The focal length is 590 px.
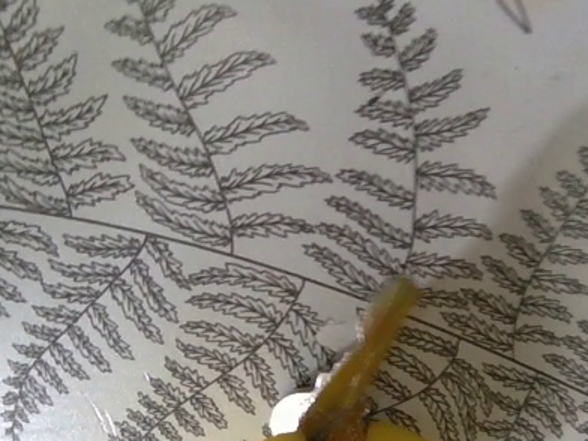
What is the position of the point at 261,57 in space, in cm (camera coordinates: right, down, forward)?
(-0.4, -2.2, 8.0)

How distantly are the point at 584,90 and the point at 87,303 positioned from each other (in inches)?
3.10

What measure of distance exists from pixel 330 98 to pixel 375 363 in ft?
0.132

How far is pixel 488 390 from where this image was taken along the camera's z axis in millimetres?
88

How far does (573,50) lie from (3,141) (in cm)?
8.1

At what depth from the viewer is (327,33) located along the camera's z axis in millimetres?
79

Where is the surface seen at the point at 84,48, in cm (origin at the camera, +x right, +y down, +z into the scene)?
(-2.9, -2.4, 8.3)

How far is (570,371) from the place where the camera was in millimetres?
86

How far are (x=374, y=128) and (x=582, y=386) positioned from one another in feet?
0.167

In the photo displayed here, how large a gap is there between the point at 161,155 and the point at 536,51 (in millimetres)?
53

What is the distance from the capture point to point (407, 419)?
9.1 centimetres

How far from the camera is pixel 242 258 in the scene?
0.088 m

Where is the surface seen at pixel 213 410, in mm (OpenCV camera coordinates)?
(-13, 31, 95)

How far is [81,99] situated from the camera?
8.5 centimetres

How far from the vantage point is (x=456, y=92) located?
0.078 m

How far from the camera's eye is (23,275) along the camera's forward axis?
0.305 ft

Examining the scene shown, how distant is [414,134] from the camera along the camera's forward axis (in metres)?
0.080
